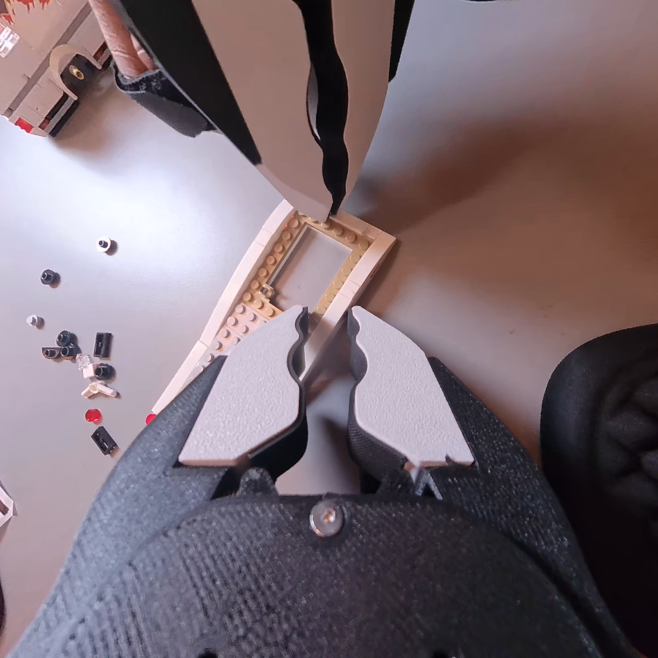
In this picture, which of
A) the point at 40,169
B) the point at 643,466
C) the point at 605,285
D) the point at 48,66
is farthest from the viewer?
the point at 40,169

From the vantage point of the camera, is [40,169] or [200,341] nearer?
[200,341]

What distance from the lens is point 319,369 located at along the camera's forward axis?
0.486 feet

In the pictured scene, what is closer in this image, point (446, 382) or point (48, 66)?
point (446, 382)

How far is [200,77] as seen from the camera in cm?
7.0

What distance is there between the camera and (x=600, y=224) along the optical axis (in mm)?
128

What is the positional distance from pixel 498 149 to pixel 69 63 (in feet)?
0.95

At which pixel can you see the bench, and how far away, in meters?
(499, 249), 0.136 meters

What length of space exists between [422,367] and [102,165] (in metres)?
0.26

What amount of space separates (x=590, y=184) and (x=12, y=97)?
34.9cm

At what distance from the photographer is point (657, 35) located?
13.2cm

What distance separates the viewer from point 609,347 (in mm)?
112

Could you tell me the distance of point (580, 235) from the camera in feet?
0.42

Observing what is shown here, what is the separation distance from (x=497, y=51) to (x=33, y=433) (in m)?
0.36

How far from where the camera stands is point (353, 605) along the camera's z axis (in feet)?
0.13

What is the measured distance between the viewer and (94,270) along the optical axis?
188 mm

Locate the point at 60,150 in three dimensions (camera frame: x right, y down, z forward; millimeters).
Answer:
(-202, -134, 208)

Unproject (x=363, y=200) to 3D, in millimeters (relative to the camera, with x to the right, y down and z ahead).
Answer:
(19, -71, 154)
